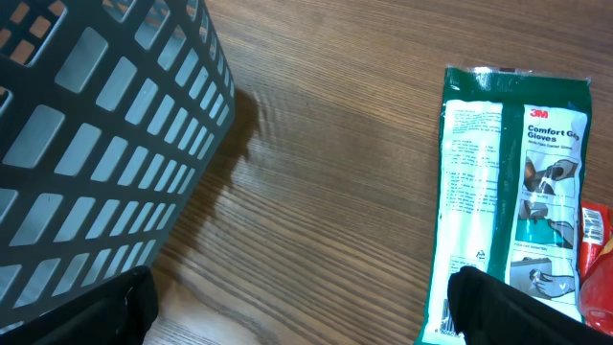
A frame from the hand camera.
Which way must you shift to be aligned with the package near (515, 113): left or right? right
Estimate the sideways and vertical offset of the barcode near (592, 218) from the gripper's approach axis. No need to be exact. right by 262mm, down by 90mm
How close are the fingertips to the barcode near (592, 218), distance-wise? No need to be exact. 323mm
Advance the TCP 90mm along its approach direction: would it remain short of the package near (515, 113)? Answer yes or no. yes
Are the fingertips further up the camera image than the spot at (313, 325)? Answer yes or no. yes
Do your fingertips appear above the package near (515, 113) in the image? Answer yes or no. no
